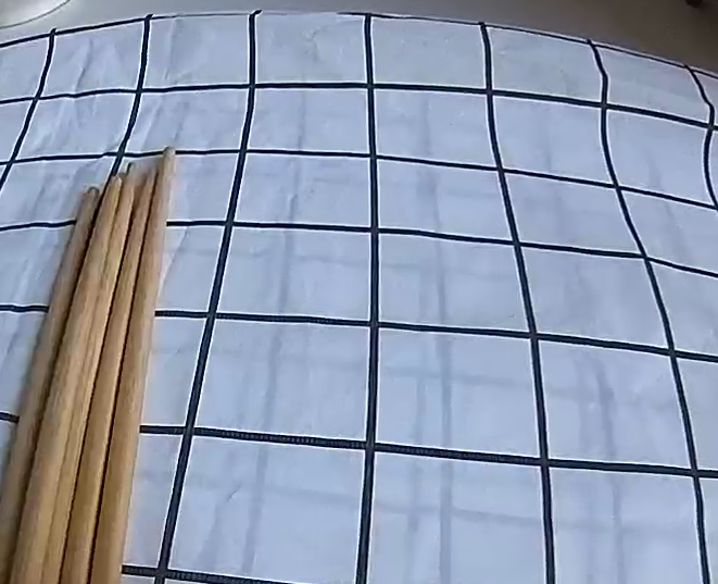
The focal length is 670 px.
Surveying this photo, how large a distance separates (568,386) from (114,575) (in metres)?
0.13

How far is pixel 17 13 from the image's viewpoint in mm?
330

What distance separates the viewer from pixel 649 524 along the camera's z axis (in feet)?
0.52

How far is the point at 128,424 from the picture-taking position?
161 millimetres

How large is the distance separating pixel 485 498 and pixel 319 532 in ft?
0.14

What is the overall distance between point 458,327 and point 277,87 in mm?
130

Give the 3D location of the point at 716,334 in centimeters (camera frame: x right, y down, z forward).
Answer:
(12.0, 0.6, 20.0)

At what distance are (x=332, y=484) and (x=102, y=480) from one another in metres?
0.06

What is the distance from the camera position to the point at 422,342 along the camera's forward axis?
18.9cm

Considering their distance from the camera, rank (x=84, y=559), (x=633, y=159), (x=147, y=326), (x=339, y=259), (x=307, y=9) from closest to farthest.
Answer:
(x=84, y=559), (x=147, y=326), (x=339, y=259), (x=633, y=159), (x=307, y=9)

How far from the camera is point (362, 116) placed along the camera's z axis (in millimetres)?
256

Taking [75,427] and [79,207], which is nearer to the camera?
[75,427]

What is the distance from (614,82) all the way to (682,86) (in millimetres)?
35

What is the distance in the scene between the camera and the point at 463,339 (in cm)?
19.1

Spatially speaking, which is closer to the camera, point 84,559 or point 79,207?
point 84,559

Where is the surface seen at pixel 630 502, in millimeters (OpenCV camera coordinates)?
(74, 50, 161)

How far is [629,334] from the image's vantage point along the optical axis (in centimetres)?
19.6

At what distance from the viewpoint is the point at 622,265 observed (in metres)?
0.22

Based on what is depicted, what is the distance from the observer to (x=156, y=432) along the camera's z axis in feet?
0.54

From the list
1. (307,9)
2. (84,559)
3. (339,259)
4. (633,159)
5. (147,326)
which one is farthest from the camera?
(307,9)

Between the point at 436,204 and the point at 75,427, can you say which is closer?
the point at 75,427

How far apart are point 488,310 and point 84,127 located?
0.566ft

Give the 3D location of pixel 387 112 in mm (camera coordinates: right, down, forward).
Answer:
(14, -71, 258)
